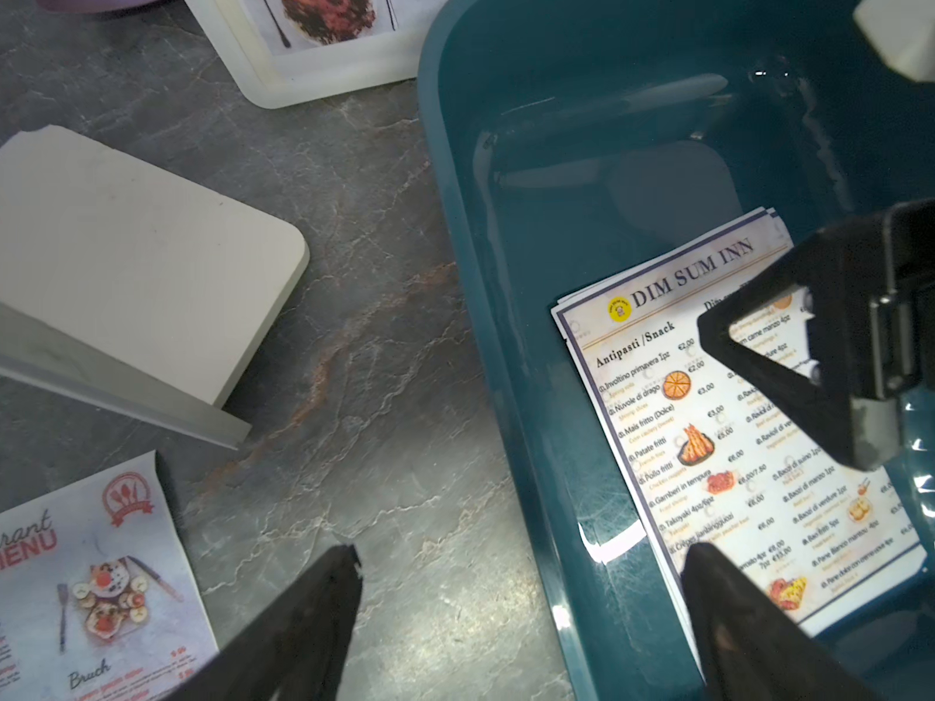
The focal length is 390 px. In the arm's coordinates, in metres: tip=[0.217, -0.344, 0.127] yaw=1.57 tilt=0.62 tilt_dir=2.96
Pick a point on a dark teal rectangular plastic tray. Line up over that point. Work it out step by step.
Dark teal rectangular plastic tray: pixel (619, 122)
Spot straight below the gripper: (485, 480)
Error right in the image: about 0.076 m
Error up in the image: about 0.188 m
Image right, in the arm's axes = (cos(yaw), sin(yaw)) = (cos(1.57), sin(1.57)) = (0.001, 1.000)
Image up, in the arm's axes = (-sin(yaw), cos(yaw)) = (-1.000, 0.001)
Move = error right * image right + error up * image up = 0.076 * (0.001, 1.000) + 0.188 * (-1.000, 0.001) = (-0.188, 0.076) m
Goal = tip + move = (0.217, -0.344) + (-0.188, 0.076) = (0.029, -0.268) m
Distance to move = sqrt((-0.188)^2 + 0.076^2) = 0.203 m
Lined up before moving (within 0.02 m)? 0.203 >= 0.02, so no
